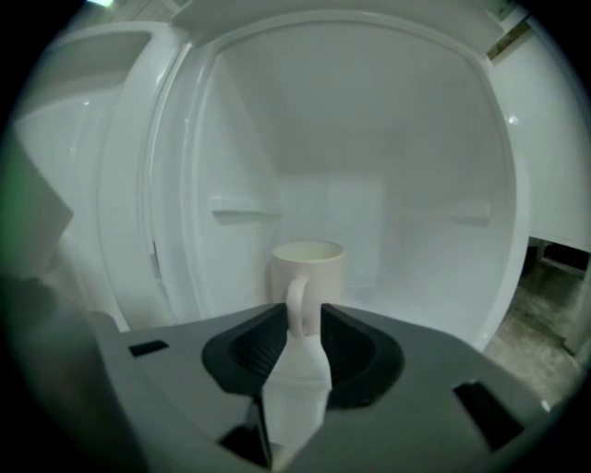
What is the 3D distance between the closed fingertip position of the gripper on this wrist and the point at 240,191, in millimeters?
108

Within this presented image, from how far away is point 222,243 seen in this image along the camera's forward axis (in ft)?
0.340

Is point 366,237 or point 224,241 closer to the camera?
point 224,241

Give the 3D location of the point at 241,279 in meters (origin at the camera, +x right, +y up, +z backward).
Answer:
(-0.057, -0.044, -0.128)

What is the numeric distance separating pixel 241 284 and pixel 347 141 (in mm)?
245

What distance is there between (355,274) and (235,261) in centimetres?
19.3

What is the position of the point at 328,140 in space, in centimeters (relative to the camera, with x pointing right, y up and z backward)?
(4.7, 15.0, -19.6)

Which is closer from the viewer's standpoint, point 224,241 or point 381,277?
point 224,241

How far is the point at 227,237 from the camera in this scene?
110 mm

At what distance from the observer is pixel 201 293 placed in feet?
0.274

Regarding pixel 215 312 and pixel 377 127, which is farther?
pixel 377 127

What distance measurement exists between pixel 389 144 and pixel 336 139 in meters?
0.085

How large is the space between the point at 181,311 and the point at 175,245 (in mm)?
50

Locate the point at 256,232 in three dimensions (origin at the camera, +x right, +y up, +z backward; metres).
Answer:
(-0.049, 0.003, -0.156)

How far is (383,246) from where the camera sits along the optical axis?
0.207m

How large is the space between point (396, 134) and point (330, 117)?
0.357ft

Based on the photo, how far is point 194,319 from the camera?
3.15 inches

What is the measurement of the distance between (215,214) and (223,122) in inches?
3.05

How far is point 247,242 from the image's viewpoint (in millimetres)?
140

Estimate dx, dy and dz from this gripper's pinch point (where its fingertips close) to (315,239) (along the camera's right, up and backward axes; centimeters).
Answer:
(3.4, 4.5, -12.2)

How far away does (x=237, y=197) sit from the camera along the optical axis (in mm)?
120

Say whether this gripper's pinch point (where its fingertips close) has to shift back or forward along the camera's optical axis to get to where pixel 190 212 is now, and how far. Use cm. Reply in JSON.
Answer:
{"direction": "back", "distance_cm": 3.1}

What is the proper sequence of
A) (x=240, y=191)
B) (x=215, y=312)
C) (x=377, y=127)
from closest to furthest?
1. (x=215, y=312)
2. (x=240, y=191)
3. (x=377, y=127)

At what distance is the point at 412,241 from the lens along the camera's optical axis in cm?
17.6

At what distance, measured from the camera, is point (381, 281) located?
0.214 metres

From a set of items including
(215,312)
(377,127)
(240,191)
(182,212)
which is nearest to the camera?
(182,212)

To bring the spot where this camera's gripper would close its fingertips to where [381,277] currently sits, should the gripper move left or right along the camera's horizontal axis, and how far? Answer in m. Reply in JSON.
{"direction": "right", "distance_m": 0.149}
